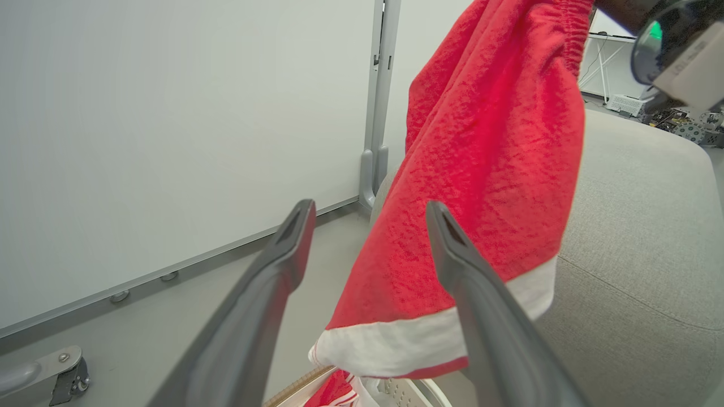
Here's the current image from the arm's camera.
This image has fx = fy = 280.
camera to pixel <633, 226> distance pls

38.0 centimeters or so.

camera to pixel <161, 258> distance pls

58.3 centimeters or so.

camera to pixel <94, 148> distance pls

43.0 centimeters or so.

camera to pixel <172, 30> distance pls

43.1 centimeters or so.

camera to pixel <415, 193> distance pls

15.4 centimeters or so.

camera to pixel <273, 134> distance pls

62.7 centimeters or so.

